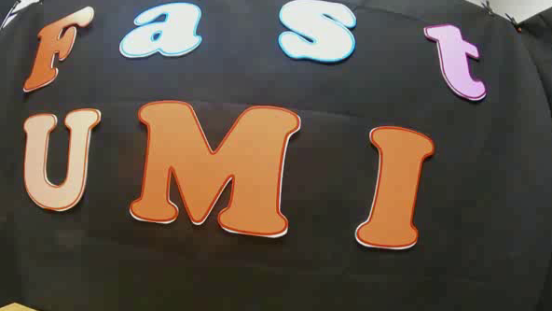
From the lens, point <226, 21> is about 68.8 centimetres away.
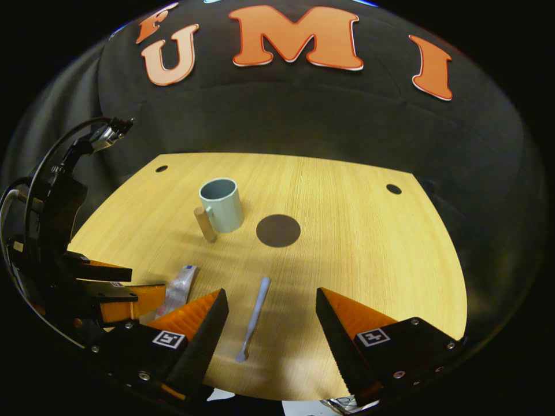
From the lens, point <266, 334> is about 19.8 centimetres away.
